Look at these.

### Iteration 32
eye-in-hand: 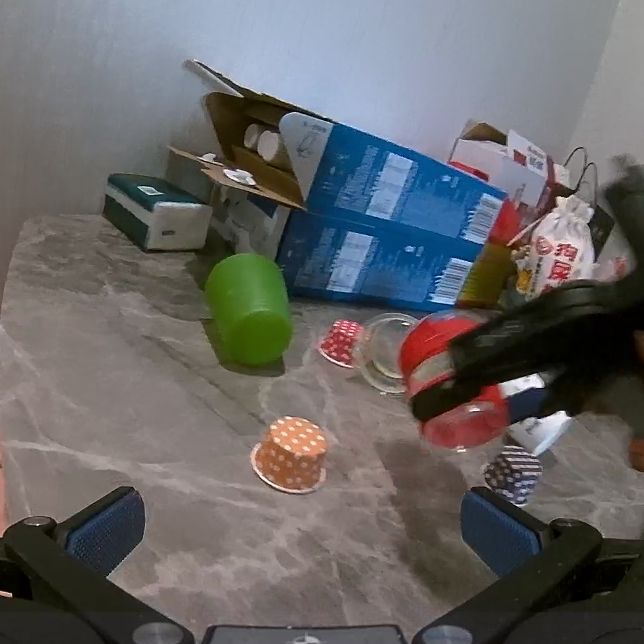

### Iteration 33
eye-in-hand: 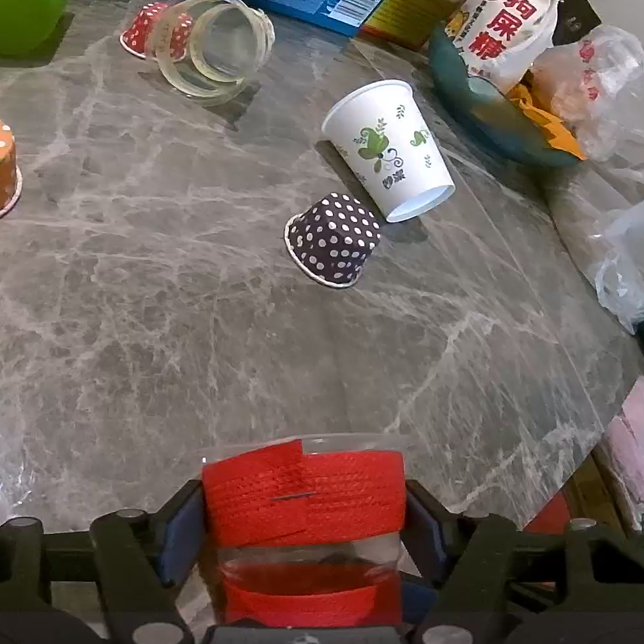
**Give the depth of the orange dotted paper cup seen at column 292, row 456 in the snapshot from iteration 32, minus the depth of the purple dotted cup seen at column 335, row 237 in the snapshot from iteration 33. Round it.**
5 centimeters.


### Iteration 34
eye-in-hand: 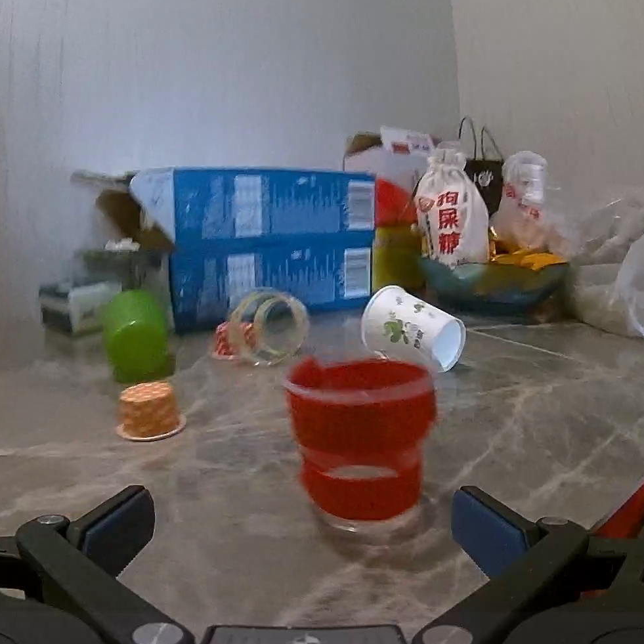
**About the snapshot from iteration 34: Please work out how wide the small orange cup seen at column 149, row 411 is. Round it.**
4 centimeters.

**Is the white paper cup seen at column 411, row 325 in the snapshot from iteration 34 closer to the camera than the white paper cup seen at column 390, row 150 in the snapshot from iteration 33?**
No.

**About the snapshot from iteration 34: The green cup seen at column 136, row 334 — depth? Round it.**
42 centimeters.

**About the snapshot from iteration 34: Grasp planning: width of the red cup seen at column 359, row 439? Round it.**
5 centimeters.

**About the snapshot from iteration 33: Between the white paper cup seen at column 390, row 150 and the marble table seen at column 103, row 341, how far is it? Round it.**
20 centimeters.

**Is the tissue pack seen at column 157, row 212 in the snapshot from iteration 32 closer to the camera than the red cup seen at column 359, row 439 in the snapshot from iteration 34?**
No.

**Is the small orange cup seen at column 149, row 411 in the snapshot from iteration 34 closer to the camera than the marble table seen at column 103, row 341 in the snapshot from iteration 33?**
No.

